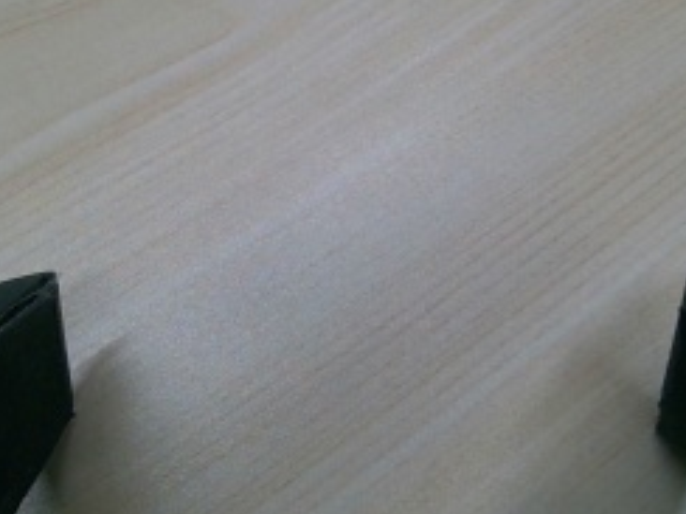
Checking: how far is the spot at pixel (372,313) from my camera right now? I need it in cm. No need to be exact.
11 centimeters

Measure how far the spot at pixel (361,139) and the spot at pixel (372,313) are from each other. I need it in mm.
38 millimeters

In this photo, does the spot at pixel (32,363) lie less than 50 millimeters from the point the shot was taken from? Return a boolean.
false

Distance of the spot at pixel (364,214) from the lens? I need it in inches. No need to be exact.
5 inches

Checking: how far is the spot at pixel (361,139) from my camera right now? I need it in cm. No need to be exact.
13 centimeters

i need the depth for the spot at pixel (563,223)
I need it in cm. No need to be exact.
12 centimeters

